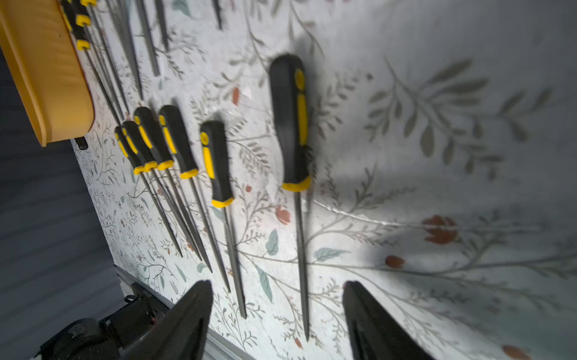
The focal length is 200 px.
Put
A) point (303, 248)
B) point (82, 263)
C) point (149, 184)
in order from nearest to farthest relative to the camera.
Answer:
point (303, 248) < point (149, 184) < point (82, 263)

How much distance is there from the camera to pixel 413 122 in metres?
0.080

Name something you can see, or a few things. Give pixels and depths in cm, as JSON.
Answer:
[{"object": "desk", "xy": [437, 187], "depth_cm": 8.0}, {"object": "file", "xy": [288, 124], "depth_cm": 9.6}]

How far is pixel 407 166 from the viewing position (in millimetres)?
85

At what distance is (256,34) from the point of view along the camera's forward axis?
114mm

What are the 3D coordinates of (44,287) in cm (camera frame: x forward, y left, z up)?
(51.9, 60.6, -26.8)

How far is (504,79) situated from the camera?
63mm

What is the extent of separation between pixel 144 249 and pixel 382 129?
16.66 inches

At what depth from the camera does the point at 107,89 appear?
0.914 feet

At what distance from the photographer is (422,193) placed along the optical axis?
0.275ft

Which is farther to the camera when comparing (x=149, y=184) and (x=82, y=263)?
(x=82, y=263)

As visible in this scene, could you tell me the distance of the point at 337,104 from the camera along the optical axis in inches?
3.79

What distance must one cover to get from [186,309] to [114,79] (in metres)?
0.285

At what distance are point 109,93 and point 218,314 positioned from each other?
0.308 meters

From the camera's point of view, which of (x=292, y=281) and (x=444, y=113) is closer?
(x=444, y=113)

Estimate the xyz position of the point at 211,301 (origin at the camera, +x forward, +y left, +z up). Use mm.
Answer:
(99, 33, -57)

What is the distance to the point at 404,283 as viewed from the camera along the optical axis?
98 millimetres

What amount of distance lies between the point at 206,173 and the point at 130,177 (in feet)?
0.687
